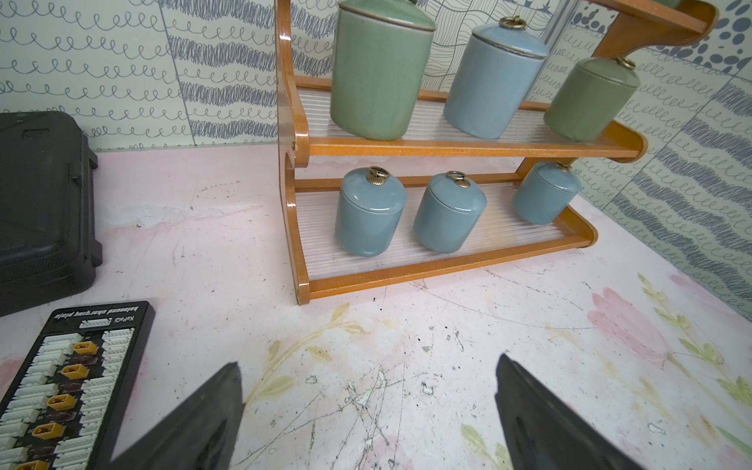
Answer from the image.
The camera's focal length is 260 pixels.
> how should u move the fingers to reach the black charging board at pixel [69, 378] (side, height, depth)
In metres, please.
left 0.222 metres, down 0.092 metres and forward 0.064 metres
